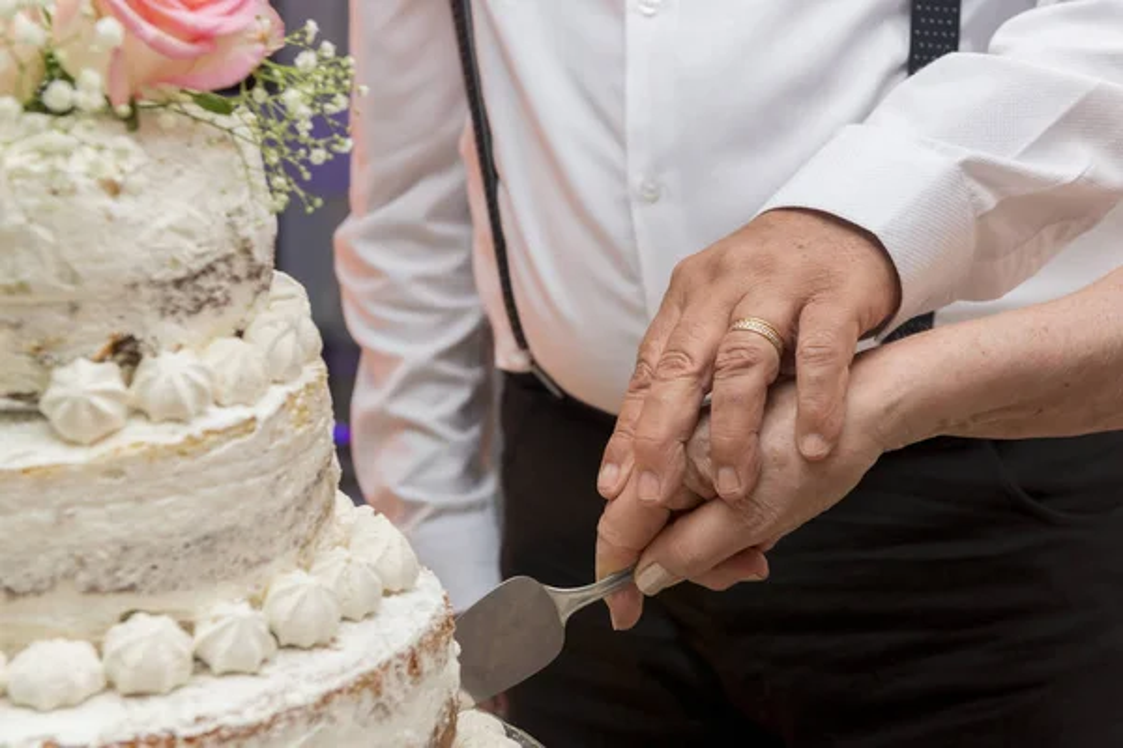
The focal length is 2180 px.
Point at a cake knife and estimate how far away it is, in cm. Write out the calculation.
Location: (519, 631)
Edges: (461, 672), (631, 569)
Apparent size = sqrt((631 - 461)^2 + (672 - 569)^2) = 199 px
True size: about 8.6 cm
Distance = focal length * true size / apparent size = 2180 * 8.6 / 199 = 94.2 cm
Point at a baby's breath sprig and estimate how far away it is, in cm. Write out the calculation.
Location: (292, 113)
Edges: (274, 210), (313, 21)
Apparent size = sqrt((313 - 274)^2 + (210 - 21)^2) = 193 px
True size: about 7.6 cm
Distance = focal length * true size / apparent size = 2180 * 7.6 / 193 = 85.8 cm
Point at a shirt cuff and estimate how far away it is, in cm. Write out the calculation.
Location: (895, 208)
Edges: (828, 143), (966, 277)
Apparent size = sqrt((966 - 828)^2 + (277 - 143)^2) = 192 px
True size: about 8.8 cm
Distance = focal length * true size / apparent size = 2180 * 8.8 / 192 = 99.9 cm
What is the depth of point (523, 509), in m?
1.28
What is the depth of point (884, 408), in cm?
91.1
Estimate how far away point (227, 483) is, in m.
0.82
